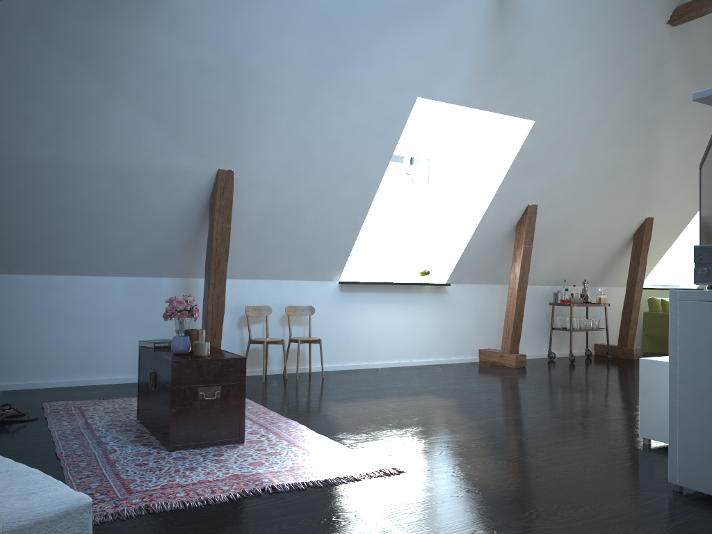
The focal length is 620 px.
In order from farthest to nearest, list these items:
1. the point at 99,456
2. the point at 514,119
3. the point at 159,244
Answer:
the point at 514,119 > the point at 159,244 > the point at 99,456

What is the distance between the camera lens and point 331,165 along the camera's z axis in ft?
18.3

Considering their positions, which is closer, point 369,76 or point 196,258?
point 369,76

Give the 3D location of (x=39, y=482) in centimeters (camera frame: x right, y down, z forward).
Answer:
(-41, 28, 80)

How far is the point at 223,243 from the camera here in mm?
5282

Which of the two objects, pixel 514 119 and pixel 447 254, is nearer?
pixel 514 119

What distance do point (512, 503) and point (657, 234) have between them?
22.5 ft

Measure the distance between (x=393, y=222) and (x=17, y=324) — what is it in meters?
19.0

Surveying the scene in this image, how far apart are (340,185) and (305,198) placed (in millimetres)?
349

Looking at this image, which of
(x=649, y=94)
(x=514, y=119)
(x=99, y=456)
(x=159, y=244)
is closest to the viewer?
(x=99, y=456)

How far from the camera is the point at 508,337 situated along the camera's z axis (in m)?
7.16

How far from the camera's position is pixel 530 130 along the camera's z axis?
622 centimetres

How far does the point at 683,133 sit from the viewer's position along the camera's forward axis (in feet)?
23.5

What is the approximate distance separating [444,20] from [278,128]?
64.1 inches

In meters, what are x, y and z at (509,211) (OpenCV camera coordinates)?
(1.72, -0.62, 6.92)

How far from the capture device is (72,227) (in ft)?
16.5

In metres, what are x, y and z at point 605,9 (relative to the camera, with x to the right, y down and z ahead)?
(2.27, -2.34, 5.59)

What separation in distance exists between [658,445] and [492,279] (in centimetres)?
409

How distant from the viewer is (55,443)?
342 centimetres

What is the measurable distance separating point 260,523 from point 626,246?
23.8ft

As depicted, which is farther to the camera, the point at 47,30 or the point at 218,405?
the point at 47,30

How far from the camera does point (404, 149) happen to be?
7.30 metres

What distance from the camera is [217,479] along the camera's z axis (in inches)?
113
